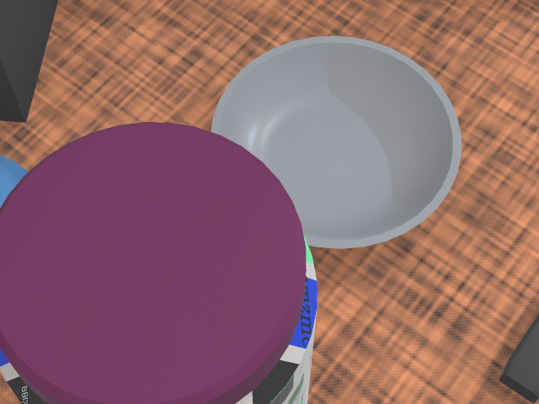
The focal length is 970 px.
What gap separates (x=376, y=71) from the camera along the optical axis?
361 millimetres

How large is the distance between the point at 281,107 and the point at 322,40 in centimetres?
2.9

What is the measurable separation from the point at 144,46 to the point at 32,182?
17.3cm

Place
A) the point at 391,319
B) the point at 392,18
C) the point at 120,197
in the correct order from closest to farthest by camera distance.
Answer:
the point at 120,197
the point at 391,319
the point at 392,18

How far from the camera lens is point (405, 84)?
0.357 metres

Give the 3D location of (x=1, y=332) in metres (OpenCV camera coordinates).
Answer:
(-0.056, 0.027, 0.201)

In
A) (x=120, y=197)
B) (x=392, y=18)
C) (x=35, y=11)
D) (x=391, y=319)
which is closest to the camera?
(x=120, y=197)

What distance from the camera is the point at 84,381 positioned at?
19.6cm

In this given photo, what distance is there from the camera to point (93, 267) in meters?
0.208

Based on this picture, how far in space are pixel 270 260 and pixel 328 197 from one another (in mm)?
138

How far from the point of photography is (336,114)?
1.186ft

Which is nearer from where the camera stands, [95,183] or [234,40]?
[95,183]

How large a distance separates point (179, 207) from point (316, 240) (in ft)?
0.368

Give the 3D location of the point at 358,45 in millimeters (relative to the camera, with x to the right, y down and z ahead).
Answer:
(33, -58, 360)

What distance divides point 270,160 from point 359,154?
0.032 m

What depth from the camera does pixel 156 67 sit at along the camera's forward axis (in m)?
0.377

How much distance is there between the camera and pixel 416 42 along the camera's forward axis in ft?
1.255

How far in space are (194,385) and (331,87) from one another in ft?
0.628

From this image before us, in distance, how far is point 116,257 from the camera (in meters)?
0.209

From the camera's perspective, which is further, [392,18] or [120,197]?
[392,18]

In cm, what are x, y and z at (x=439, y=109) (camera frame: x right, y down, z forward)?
(6.1, -3.3, 34.8)

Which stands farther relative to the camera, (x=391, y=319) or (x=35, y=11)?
(x=35, y=11)

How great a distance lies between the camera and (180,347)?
200mm
